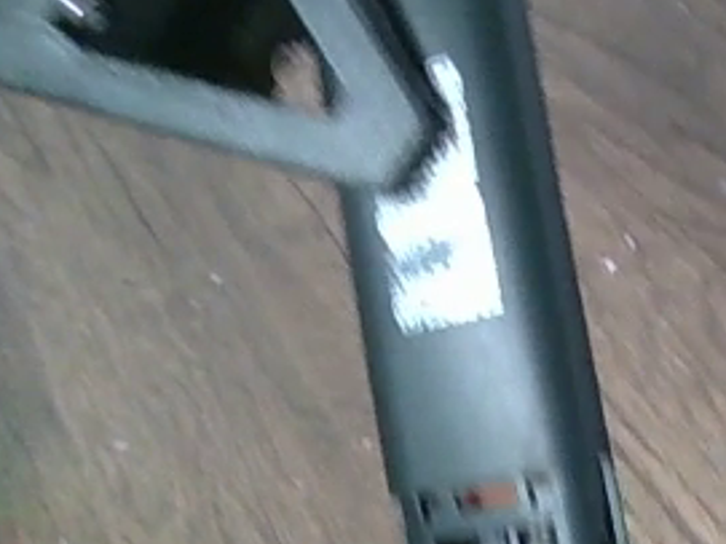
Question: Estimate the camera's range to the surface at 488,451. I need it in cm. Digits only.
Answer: 16.1

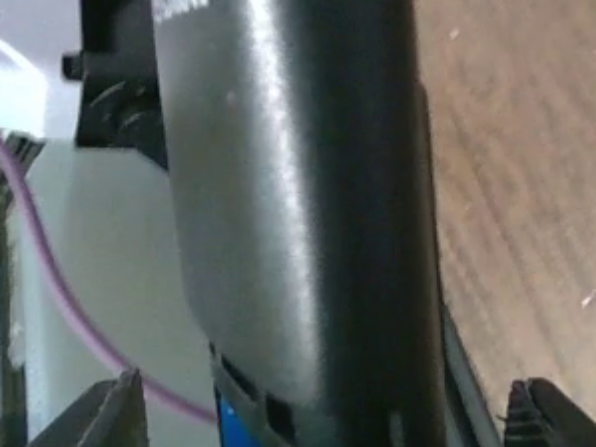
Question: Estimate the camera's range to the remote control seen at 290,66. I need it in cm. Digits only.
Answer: 4.7

